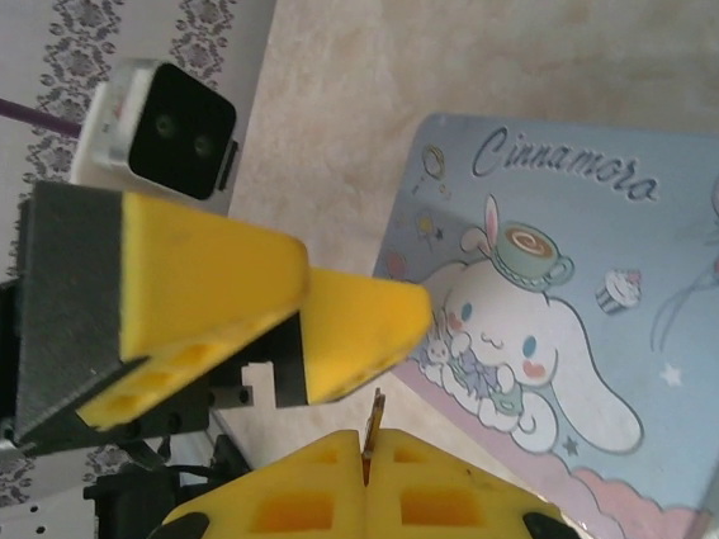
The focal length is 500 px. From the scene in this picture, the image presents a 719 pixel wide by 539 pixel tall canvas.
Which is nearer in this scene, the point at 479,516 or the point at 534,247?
the point at 479,516

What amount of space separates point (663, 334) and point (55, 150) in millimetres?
682

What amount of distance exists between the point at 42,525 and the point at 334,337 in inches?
13.90

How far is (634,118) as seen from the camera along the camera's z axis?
0.240m

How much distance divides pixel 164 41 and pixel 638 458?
703 millimetres

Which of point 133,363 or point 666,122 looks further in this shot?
point 666,122

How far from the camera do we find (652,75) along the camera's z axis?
0.236m

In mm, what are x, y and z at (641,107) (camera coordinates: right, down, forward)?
(137, -79, 239)

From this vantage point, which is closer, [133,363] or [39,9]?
[133,363]

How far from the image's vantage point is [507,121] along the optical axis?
208mm

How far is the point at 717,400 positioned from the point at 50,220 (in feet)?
0.571

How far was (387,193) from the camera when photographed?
39.7 centimetres

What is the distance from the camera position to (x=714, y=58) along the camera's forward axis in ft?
0.704

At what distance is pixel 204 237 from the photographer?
10.4cm

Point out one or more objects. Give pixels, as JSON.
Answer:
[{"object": "key", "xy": [374, 410]}]

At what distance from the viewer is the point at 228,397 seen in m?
0.201

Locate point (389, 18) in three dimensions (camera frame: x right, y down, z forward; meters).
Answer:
(0.026, -0.217, 0.429)

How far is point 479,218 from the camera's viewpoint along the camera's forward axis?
213 mm
